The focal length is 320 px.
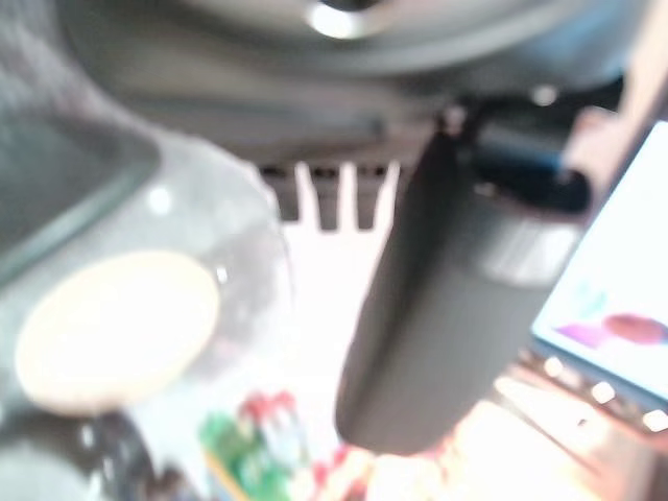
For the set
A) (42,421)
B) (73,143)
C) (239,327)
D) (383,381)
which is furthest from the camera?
(239,327)

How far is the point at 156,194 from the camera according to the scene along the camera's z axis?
0.325 m

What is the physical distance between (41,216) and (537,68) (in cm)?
35.6

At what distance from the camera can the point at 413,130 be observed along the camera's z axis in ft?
0.217

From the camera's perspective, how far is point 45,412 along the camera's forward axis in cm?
31.6

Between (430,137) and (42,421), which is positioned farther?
(42,421)

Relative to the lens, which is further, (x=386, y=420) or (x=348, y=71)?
(x=386, y=420)

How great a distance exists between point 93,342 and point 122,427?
14.5 centimetres

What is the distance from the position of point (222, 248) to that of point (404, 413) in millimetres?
378

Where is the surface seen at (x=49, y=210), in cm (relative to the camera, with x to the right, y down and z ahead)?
(-25.3, -4.5, 26.2)

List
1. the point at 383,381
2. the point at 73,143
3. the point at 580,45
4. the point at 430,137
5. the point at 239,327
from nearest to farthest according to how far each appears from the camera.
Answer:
the point at 580,45
the point at 430,137
the point at 383,381
the point at 73,143
the point at 239,327

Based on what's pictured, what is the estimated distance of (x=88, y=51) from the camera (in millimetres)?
42

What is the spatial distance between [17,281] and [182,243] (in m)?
0.141

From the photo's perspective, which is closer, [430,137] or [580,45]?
[580,45]

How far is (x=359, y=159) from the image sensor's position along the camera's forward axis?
8.4 cm

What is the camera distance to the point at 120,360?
352 millimetres

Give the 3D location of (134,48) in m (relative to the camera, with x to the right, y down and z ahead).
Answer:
(-0.029, -0.029, 0.043)

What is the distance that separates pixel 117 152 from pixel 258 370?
16.91 inches

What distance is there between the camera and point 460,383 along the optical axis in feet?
0.255

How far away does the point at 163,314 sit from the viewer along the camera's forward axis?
36.8 cm

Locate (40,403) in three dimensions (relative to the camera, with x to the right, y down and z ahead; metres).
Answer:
(-0.306, 0.138, 0.305)

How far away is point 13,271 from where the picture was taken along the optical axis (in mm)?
256

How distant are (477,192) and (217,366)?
0.538m
